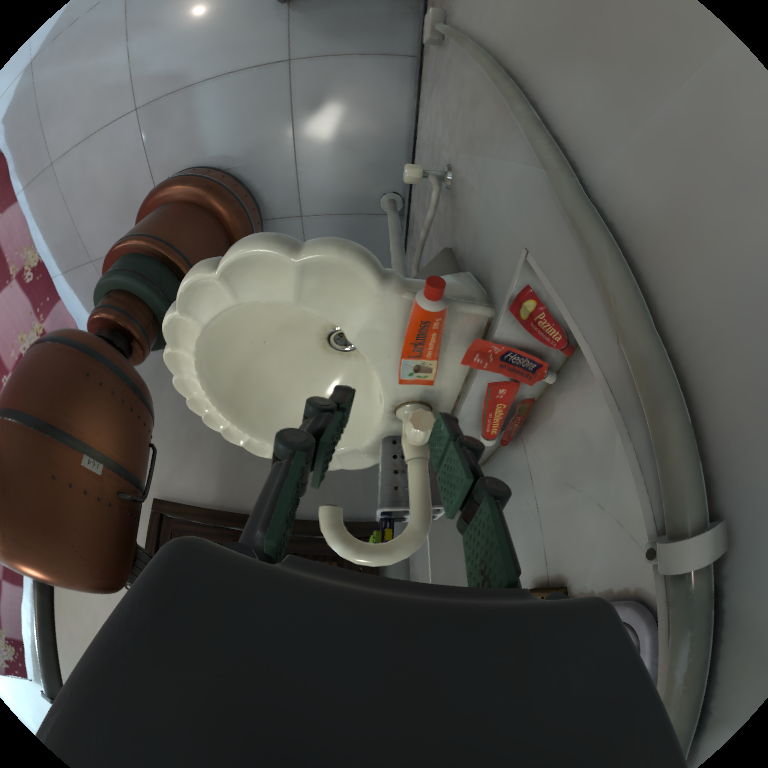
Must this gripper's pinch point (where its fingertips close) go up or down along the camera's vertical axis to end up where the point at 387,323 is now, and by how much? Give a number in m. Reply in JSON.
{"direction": "up", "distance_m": 0.088}

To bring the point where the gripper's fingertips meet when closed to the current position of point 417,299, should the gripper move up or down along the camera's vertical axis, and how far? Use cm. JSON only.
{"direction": "up", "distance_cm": 10.0}

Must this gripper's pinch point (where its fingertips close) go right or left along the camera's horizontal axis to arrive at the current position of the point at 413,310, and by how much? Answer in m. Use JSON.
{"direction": "right", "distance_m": 0.022}

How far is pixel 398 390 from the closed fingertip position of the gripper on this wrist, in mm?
229

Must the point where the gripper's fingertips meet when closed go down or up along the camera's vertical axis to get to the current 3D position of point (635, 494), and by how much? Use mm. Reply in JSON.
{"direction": "down", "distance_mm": 72}

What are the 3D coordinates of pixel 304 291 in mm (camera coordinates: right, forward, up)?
(-77, 272, 89)

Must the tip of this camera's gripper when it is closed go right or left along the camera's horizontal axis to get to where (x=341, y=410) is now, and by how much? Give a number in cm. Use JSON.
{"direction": "left", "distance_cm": 2.7}

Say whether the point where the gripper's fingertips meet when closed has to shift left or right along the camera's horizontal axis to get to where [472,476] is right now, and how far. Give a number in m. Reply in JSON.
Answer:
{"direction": "right", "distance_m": 0.032}

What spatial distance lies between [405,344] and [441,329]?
4.5 cm

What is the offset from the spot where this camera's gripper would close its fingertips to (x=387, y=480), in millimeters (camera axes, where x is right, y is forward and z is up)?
(1, 283, -124)

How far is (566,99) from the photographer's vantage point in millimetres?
106

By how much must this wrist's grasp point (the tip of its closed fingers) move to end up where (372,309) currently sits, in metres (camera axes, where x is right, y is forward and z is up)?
(-0.016, 0.116, 0.100)

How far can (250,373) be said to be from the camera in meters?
0.492

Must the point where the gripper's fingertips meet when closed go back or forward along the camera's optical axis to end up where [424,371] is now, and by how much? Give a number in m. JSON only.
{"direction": "forward", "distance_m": 0.190}

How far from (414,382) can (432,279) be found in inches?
6.58

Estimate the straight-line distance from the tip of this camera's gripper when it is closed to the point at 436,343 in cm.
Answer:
15.6

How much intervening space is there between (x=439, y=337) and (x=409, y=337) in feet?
0.098

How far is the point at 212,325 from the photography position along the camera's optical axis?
1.039ft

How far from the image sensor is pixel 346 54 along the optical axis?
49.2 centimetres

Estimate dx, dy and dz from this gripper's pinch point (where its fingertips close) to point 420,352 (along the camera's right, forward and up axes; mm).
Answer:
(35, 151, 61)
